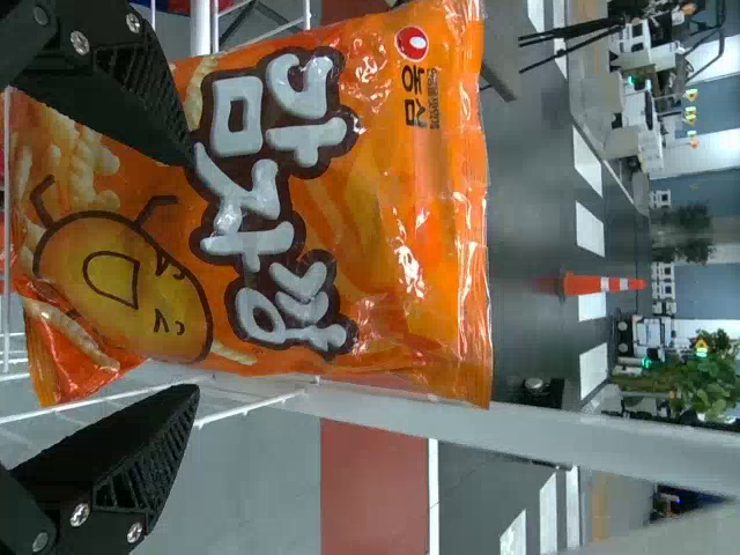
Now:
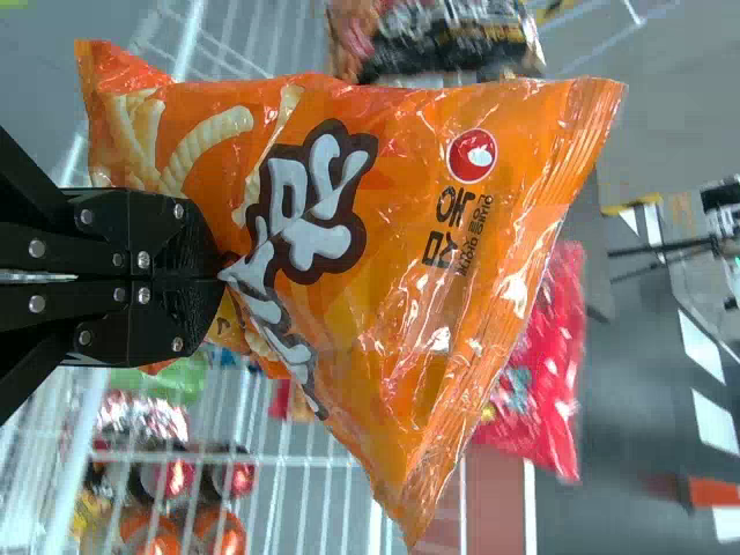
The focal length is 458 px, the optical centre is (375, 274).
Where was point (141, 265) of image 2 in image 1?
moved
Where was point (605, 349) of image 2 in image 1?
[505, 162]
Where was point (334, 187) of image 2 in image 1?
moved
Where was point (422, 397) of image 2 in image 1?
moved
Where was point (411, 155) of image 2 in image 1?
moved
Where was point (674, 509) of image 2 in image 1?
[551, 301]
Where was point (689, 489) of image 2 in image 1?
[564, 283]
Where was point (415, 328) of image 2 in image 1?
moved
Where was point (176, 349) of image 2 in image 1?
moved
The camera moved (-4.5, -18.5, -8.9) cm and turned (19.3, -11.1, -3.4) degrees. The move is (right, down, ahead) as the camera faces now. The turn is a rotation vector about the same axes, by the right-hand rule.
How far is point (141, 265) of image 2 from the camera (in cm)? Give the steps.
Match in image 1: it moved, so can't triangulate
Depth by eye ≈ 12.7 cm
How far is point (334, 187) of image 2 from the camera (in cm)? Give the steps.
Match in image 1: it moved, so can't triangulate
Depth by eye ≈ 13.6 cm
